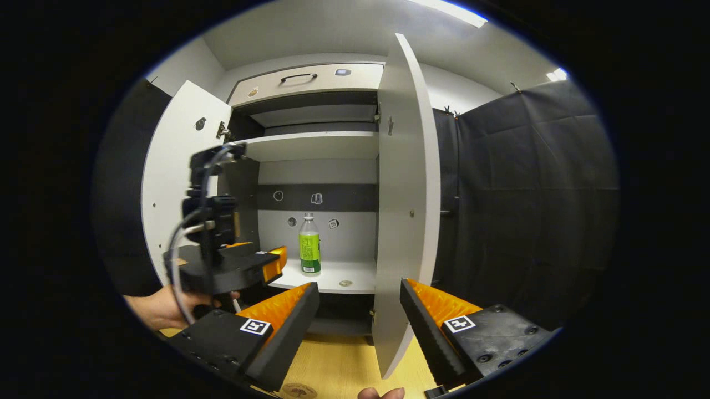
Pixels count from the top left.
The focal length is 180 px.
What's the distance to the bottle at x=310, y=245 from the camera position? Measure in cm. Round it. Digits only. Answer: 52
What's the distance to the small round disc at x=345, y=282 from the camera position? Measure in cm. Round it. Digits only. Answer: 48
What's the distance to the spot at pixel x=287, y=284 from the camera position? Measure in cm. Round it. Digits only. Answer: 44
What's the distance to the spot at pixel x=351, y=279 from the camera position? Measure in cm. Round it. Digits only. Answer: 51
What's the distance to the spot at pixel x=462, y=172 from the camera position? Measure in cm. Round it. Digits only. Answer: 98
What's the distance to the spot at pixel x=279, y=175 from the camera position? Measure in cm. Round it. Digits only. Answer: 70
